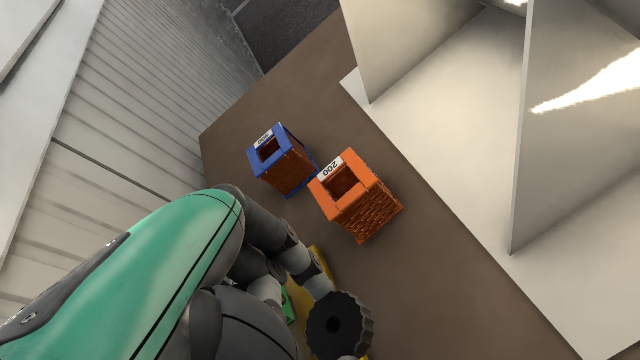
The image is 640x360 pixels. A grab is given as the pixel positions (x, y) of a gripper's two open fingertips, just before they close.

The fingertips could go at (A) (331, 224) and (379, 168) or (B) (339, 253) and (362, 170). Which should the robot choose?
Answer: A

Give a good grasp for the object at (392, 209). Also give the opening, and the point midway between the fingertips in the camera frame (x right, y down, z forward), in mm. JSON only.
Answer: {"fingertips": [[326, 221], [385, 168]], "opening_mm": 80, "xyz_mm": [36, 16, 361]}

